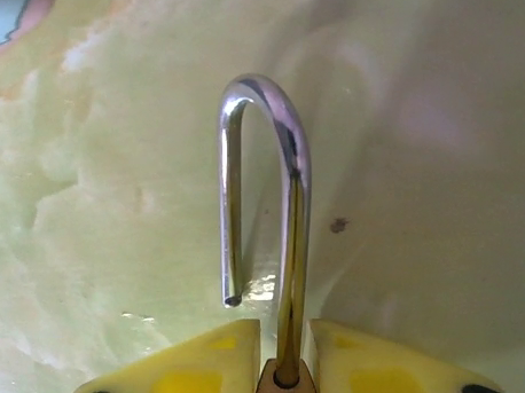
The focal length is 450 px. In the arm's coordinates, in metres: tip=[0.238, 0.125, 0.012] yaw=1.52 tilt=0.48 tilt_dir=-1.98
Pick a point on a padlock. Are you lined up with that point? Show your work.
Padlock: at (292, 233)
Where the gripper would land: (291, 332)
Error right in the picture ≈ 0.007 m
Error up in the picture ≈ 0.029 m
Picture right, in the arm's axes = (cos(yaw), sin(yaw)) = (cos(1.52), sin(1.52)) = (0.051, 0.999)
Picture up, in the arm's axes = (-sin(yaw), cos(yaw)) = (-0.999, 0.051)
Move = error right × picture right + error up × picture up = 0.007 × (0.051, 0.999) + 0.029 × (-0.999, 0.051) = (-0.029, 0.008) m
New position = tip + move = (0.238, 0.125) + (-0.029, 0.008) = (0.209, 0.133) m
Distance to move = √((-0.029)² + 0.008²) = 0.030 m
Lined up (within 0.02 m)? 0.030 ≥ 0.02, so no
